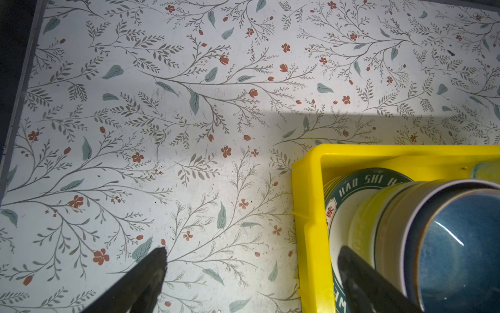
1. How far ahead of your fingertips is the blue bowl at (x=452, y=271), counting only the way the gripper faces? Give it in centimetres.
5.6 cm
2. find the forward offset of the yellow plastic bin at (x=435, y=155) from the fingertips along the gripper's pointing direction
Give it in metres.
0.124 m
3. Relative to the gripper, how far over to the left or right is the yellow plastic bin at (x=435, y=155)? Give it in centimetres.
Right 22.4 cm
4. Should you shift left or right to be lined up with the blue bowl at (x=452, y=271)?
Right
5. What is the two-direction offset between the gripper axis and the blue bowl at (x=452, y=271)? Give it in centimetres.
Right 22.4 cm; down 10.4 cm
